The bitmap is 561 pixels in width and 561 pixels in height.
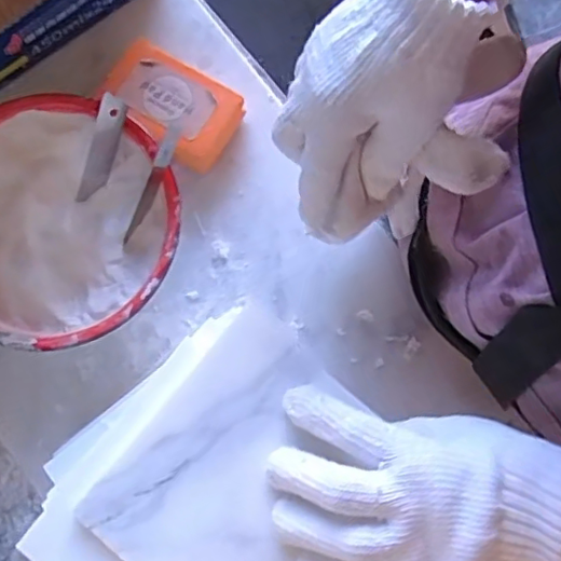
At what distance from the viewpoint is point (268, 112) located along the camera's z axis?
478 millimetres

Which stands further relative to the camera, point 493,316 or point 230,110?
point 230,110

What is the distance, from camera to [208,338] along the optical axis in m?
0.385

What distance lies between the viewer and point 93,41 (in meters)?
0.490

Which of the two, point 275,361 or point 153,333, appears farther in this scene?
point 153,333

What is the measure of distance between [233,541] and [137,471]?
2.62 inches

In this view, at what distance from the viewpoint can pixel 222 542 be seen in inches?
13.99

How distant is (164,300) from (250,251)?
0.071 m

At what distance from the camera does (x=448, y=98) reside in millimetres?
323

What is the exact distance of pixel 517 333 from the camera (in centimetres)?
33.6

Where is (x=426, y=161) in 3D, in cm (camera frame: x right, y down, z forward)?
(8.0, -6.5, 34.7)

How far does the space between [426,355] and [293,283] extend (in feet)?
0.353

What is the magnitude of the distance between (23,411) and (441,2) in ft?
1.212

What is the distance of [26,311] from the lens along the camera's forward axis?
415mm

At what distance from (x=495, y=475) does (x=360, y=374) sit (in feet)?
0.482

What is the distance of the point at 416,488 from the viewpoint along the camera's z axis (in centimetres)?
31.6

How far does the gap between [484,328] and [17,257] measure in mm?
302

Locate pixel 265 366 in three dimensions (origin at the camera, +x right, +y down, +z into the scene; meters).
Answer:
(-0.009, 0.050, 0.371)

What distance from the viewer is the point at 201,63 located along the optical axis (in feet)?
1.605

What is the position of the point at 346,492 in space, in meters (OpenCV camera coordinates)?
(0.033, 0.106, 0.318)
